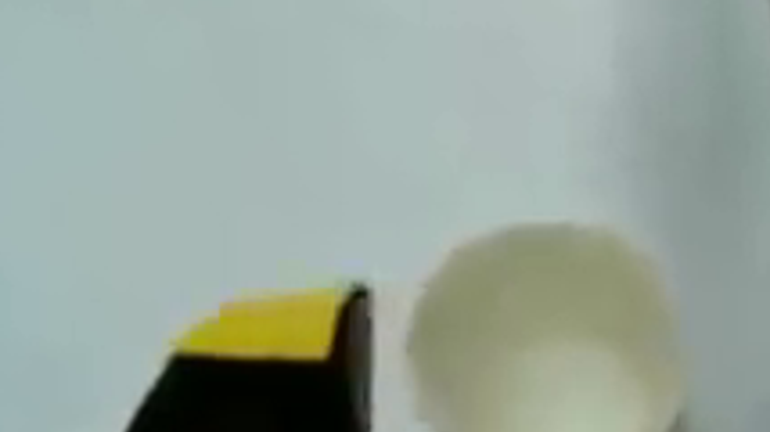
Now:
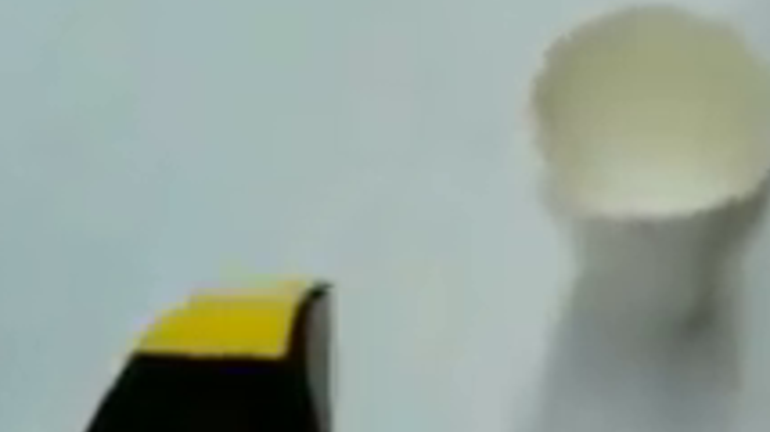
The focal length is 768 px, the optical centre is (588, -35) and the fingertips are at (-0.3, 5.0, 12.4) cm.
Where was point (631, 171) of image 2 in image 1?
[535, 430]
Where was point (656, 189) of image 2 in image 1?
out of view
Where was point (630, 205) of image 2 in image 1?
out of view
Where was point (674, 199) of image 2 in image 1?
out of view
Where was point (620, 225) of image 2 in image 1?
out of view
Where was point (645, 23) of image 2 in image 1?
[527, 261]
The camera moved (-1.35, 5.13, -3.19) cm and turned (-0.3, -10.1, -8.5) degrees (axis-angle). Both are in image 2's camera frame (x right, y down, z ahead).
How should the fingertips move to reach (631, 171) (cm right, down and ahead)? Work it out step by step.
Same point in image 1: (535, 430)
Lens distortion: too large to triangulate
Depth by eye ≈ 20.2 cm
Right of the camera ≈ 1.2 cm
Down from the camera ≈ 5.6 cm
From the fingertips = (right, down, depth) - fingertips = (1.2, 5.6, 20.2) - (-0.3, 5.0, 12.4) = (1.5, 0.6, 7.8) cm
Would the fingertips close on that exact spot? no
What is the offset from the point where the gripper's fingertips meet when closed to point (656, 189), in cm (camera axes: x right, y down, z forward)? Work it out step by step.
Same point in image 1: out of view, so can't triangulate
Depth by eye ≈ 19.9 cm
Right of the camera ≈ 1.8 cm
Down from the camera ≈ 6.0 cm
From the fingertips = (right, down, depth) - fingertips = (1.8, 6.0, 19.9) - (-0.3, 5.0, 12.4) = (2.1, 1.0, 7.5) cm
Would the fingertips close on that exact spot? no
